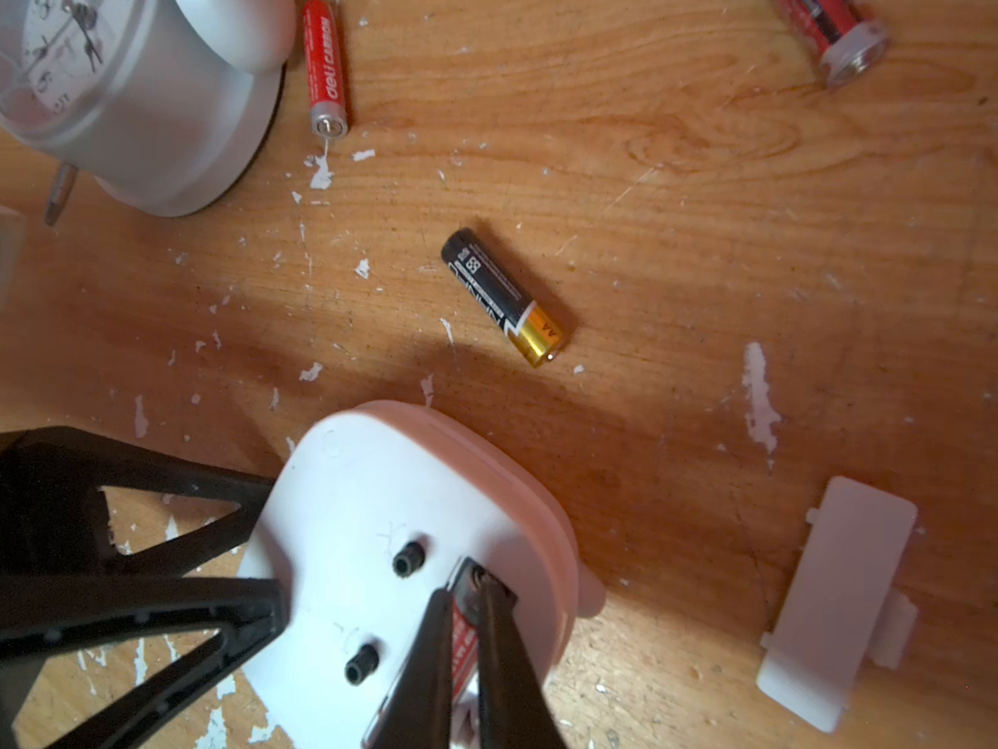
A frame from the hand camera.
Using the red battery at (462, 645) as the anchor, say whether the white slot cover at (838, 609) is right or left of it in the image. Right.
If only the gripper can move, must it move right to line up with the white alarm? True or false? False.
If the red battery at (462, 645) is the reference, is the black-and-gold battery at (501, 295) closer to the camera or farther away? Farther.
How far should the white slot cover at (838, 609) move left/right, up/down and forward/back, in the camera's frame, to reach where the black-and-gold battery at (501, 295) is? Left by 84 mm, up by 78 mm and forward by 24 mm.
